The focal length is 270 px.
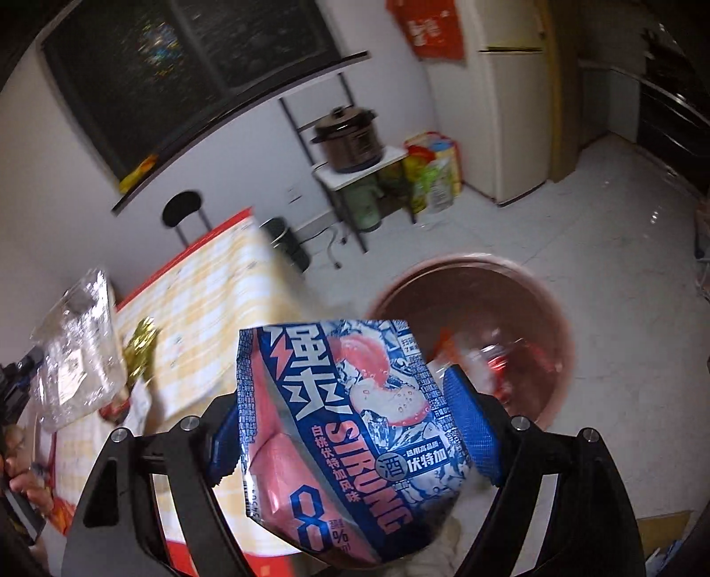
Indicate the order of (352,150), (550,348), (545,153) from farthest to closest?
(545,153)
(352,150)
(550,348)

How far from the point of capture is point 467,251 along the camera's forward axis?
4.038 feet

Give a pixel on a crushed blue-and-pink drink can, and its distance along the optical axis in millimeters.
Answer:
[337, 439], 76 millimeters

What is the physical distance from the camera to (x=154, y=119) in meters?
0.901

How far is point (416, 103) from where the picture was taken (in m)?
1.319

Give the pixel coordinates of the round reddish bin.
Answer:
[479, 333]

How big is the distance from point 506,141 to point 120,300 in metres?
2.290

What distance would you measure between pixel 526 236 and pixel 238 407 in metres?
1.439

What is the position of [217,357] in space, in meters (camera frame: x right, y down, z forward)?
(-0.183, 0.083, 0.330)

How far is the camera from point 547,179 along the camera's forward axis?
1304mm

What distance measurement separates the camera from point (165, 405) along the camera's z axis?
0.322m

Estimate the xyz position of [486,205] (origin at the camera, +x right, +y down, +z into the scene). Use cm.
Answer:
(74.7, -50.5, 135.7)

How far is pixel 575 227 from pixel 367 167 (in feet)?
3.725

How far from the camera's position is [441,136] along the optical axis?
4.569ft

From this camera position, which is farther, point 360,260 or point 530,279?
point 360,260

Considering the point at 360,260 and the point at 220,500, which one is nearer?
the point at 220,500

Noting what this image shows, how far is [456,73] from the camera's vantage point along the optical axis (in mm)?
903

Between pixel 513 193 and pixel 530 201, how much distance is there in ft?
0.424

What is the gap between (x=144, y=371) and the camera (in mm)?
371
